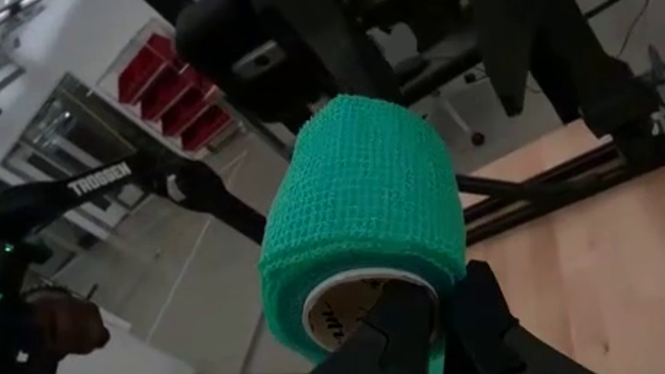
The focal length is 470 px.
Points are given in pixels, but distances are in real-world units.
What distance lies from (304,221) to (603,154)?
27.97 inches

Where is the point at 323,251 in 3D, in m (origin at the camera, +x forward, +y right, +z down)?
(0.094, -0.002, 0.013)

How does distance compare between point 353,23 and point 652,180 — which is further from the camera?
point 652,180

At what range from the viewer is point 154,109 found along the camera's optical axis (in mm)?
5352

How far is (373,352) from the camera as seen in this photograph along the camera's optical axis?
2.42 inches

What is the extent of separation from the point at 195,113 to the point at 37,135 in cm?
164.0

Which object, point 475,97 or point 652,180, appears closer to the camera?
point 652,180

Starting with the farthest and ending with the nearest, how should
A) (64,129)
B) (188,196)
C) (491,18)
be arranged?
(64,129)
(188,196)
(491,18)

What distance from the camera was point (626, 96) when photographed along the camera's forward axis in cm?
54.7

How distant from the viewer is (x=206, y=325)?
3308 millimetres

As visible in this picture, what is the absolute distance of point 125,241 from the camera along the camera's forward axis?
220.09 inches

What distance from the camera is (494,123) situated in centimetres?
226.6

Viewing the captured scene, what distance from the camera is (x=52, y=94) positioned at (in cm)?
519.4

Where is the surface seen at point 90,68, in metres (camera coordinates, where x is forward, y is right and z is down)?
(5.138, -2.469, -1.215)

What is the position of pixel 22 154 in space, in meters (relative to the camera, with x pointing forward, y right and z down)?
(5.310, -3.246, -0.339)

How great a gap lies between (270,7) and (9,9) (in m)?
5.247

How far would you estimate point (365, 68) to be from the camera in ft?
0.506

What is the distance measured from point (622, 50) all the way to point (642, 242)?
70.36 inches

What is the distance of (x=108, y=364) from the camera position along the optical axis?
8.969 feet

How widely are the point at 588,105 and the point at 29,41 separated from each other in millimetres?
5637

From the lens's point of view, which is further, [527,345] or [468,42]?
[468,42]

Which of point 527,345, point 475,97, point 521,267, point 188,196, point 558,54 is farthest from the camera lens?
point 475,97

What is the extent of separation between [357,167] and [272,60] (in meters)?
0.113
